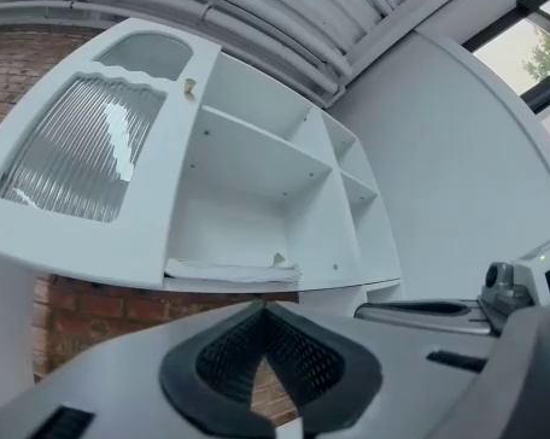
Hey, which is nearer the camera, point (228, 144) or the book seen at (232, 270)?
the book seen at (232, 270)
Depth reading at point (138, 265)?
around 152 millimeters
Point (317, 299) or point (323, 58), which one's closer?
point (317, 299)
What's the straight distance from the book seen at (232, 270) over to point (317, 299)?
around 370 millimeters
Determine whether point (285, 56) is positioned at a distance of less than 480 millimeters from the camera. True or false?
false
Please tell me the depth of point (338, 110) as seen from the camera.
around 1359 millimeters
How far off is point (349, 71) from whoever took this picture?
around 979 millimeters
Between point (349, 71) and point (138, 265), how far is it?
around 1476 millimeters
